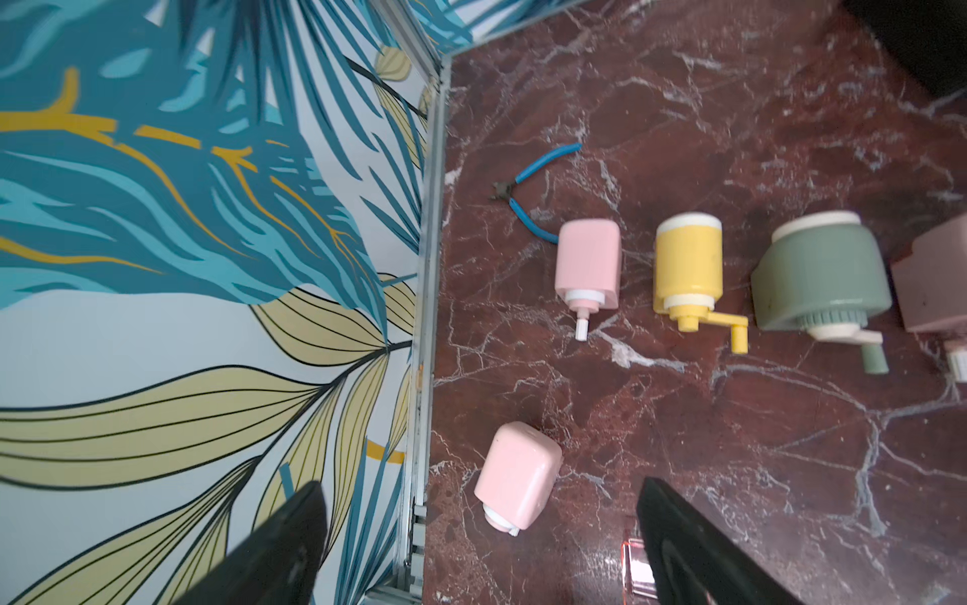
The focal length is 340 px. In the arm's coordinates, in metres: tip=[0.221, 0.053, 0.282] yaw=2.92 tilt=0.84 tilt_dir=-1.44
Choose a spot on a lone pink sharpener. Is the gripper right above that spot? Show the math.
Lone pink sharpener: at (514, 478)
Spot straight below the gripper: (582, 436)
Offset right in the picture ≈ -0.049 m
Offset up in the picture ≈ -0.027 m
Picture right, in the arm's axes = (cos(yaw), sin(yaw)) = (cos(2.92), sin(2.92)) = (-0.976, 0.220)
Picture up, in the arm's axes = (-sin(yaw), cos(yaw)) = (-0.220, -0.976)
Move = offset right × picture right + offset up × picture up = -0.049 × (-0.976, 0.220) + (-0.027) × (-0.220, -0.976) = (0.054, 0.016) m
New position = tip + move = (0.221, 0.053) + (0.054, 0.016) = (0.275, 0.069) m
Length of the move = √(0.054² + 0.016²) = 0.056 m
Lined up (within 0.02 m)? 0.056 ≥ 0.02, so no
